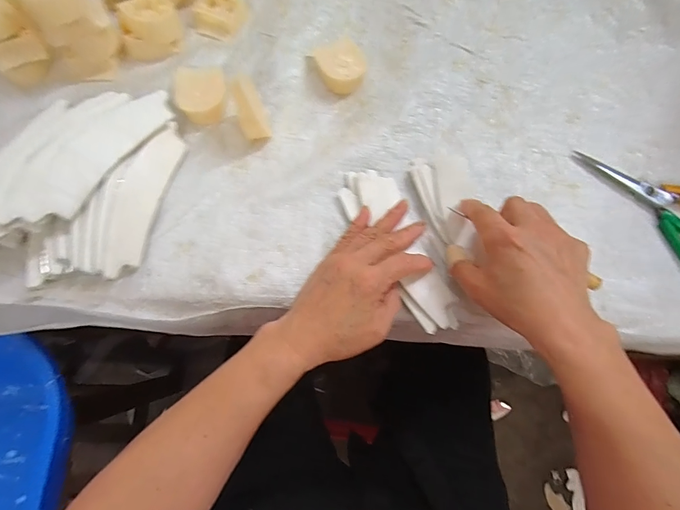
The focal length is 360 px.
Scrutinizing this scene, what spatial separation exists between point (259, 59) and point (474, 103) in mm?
240

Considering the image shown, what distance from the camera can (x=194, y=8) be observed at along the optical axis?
0.412 meters

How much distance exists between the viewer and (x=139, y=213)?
1.039 feet

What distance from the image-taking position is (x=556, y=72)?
40.8 centimetres

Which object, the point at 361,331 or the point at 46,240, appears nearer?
the point at 361,331

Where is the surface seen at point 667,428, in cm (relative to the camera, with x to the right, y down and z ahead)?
(19.8, 10.5, 21.6)

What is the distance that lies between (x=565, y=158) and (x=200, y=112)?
14.69 inches

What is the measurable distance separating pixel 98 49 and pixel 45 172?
0.165 meters

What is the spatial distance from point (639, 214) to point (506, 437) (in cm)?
84.4

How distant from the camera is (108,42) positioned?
1.202 feet

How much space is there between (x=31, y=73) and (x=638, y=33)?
2.261ft

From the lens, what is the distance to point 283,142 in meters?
0.364

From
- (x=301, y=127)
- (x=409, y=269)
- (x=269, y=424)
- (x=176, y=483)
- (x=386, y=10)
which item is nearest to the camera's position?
(x=176, y=483)

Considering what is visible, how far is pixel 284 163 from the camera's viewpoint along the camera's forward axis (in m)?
0.358

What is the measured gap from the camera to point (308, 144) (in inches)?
14.37

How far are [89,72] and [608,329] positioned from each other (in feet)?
1.755

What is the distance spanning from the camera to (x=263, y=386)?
9.96 inches

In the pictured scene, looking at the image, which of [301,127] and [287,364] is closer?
[287,364]

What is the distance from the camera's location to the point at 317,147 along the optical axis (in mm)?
364

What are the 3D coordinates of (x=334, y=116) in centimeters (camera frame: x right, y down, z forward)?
(-0.6, -14.7, 37.9)

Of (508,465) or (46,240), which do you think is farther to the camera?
(508,465)

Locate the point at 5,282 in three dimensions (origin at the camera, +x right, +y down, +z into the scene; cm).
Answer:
(-29.2, 2.4, 31.2)

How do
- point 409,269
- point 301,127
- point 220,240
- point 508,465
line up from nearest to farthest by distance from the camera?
point 409,269 < point 220,240 < point 301,127 < point 508,465
